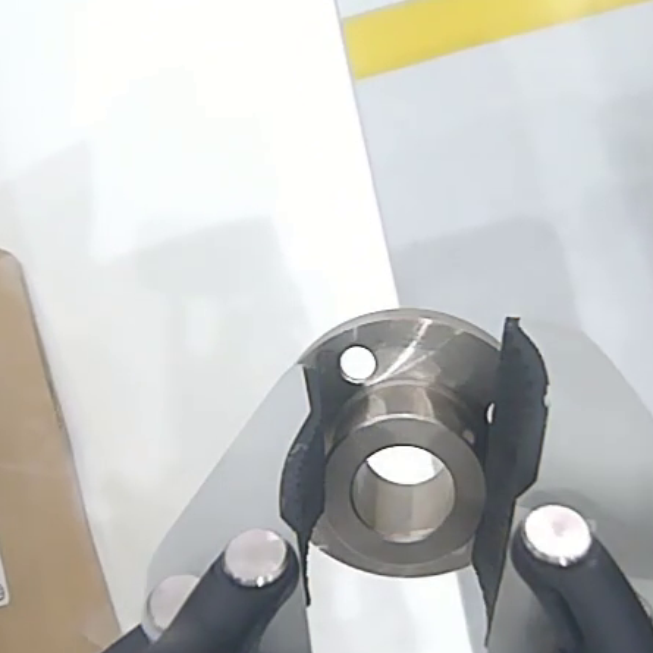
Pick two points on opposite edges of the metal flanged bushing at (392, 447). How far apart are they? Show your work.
Actual size ~ 5.0 cm
Opposite edges: (381, 573), (406, 311)
Apparent size = sqrt((406 - 381)**2 + (573 - 311)**2) = 263 px
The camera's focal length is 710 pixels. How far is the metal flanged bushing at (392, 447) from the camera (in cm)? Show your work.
Distance from the camera = focal length * actual size / apparent size = 710 * 5.0 / 263 = 13.5 cm
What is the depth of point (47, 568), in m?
0.313
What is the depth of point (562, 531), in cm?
8.8
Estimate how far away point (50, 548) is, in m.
0.320
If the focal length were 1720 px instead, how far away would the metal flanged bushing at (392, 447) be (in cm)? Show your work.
Distance from the camera = focal length * actual size / apparent size = 1720 * 5.0 / 263 = 32.7 cm
